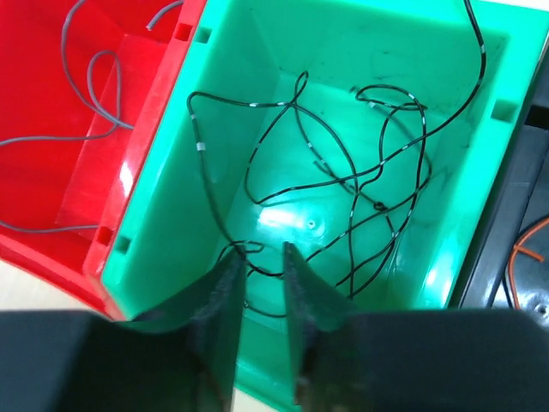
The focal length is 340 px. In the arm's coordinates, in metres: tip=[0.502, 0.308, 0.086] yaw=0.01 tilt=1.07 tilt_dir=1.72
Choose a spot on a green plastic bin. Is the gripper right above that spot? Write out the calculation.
Green plastic bin: at (359, 34)
Spot straight below the gripper: (287, 255)
Gap right in the picture ≈ 0.046 m
Gap up in the picture ≈ 0.086 m
Picture right, in the arm's axes = (cos(yaw), sin(yaw)) = (cos(0.01), sin(0.01)) = (1.000, 0.010)
Picture up, in the arm's axes = (-sin(yaw), cos(yaw)) = (-0.010, 1.000)
Move = gap right × picture right + gap up × picture up = 0.046 × (1.000, 0.010) + 0.086 × (-0.010, 1.000) = (0.045, 0.086) m
Target = tip + move = (0.502, 0.308) + (0.045, 0.086) = (0.547, 0.394) m
Length of the move = √(0.045² + 0.086²) = 0.097 m
Lined up (within 0.02 m)? 0.097 ≥ 0.02, so no
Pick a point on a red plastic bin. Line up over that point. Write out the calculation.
Red plastic bin: at (52, 180)
Spot straight below the gripper: (287, 255)
Gap right in the picture ≈ -0.155 m
Gap up in the picture ≈ 0.053 m
Picture right, in the arm's axes = (cos(yaw), sin(yaw)) = (cos(0.01), sin(0.01)) = (1.000, 0.010)
Picture up, in the arm's axes = (-sin(yaw), cos(yaw)) = (-0.010, 1.000)
Move = gap right × picture right + gap up × picture up = -0.155 × (1.000, 0.010) + 0.053 × (-0.010, 1.000) = (-0.156, 0.051) m
Target = tip + move = (0.502, 0.308) + (-0.156, 0.051) = (0.346, 0.359) m
Length of the move = √((-0.156)² + 0.051²) = 0.164 m
Lined up before the move (within 0.02 m)? 0.164 ≥ 0.02, so no
